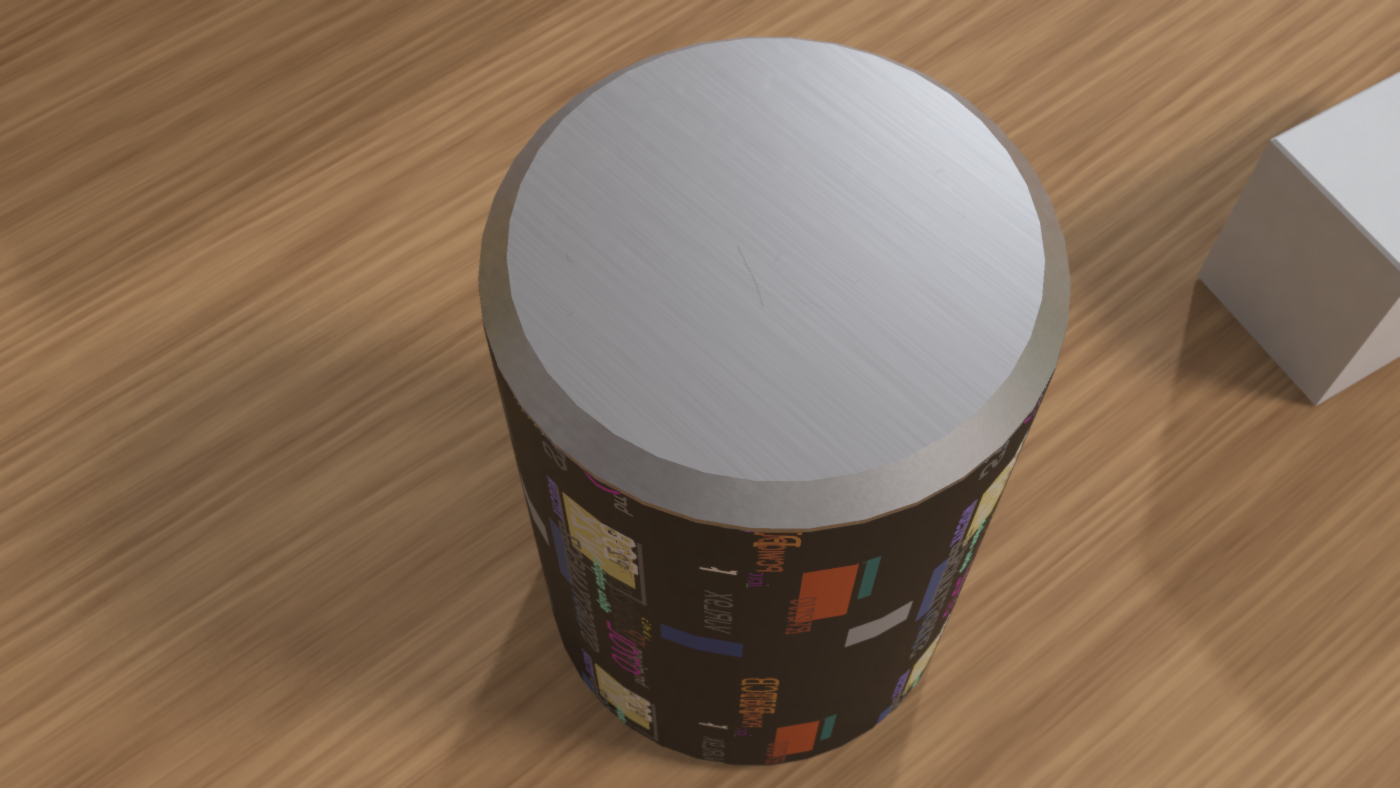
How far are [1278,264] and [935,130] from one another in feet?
0.41

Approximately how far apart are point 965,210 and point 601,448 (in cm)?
5.5

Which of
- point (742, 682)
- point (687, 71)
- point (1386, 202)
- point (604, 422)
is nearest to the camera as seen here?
point (604, 422)

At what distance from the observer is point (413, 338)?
0.30 m

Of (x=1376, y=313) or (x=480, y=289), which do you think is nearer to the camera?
(x=480, y=289)

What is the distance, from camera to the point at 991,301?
6.88 inches

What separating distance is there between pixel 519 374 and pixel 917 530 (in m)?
0.05

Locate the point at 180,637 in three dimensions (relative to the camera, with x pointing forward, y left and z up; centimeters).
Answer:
(26.9, 9.6, -4.5)

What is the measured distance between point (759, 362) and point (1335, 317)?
154 millimetres

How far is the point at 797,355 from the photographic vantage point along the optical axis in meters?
0.17

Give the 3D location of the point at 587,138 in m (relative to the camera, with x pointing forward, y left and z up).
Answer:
(0.187, 0.014, 0.033)

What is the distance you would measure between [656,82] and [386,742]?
134 millimetres

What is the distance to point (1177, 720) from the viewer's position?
26.2 centimetres

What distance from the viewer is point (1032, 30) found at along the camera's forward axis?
0.34 meters

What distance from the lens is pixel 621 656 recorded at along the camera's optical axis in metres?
0.22

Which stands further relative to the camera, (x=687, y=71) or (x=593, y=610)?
(x=593, y=610)

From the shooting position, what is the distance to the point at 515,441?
0.19 m

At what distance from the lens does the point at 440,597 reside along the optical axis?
27.3 cm

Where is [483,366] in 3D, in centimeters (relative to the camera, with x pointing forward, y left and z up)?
(29.8, 4.4, 0.6)

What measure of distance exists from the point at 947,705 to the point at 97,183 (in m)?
0.21

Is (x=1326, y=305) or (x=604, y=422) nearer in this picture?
(x=604, y=422)

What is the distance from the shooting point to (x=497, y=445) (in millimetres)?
289

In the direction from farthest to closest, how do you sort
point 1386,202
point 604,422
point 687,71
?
point 1386,202 → point 687,71 → point 604,422
